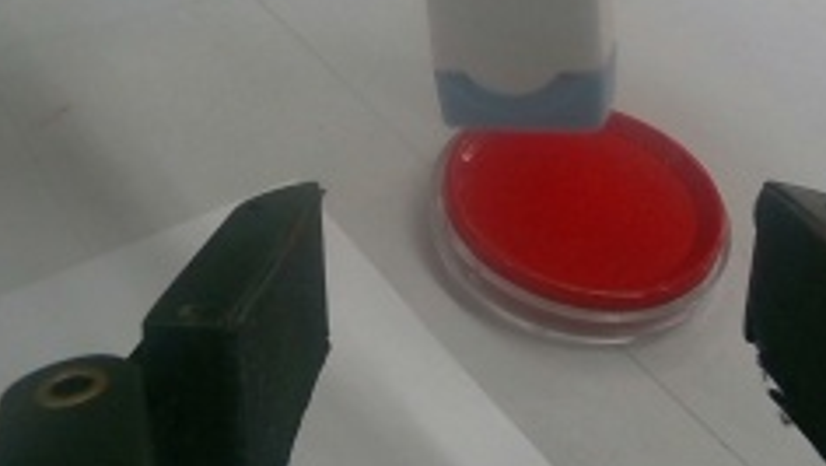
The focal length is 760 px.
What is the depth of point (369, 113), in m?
0.236
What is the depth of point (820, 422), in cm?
8.3
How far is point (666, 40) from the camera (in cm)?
29.1
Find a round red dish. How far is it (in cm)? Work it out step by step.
Location: (589, 222)
Edge pixels: (451, 247), (722, 209)
Span in the image = sqrt((722 - 451)^2 + (247 - 209)^2) = 274 px
Physical span ≈ 7.3 cm
Depth = focal length * physical span / span in the image = 760 * 7.3 / 274 = 20.2 cm
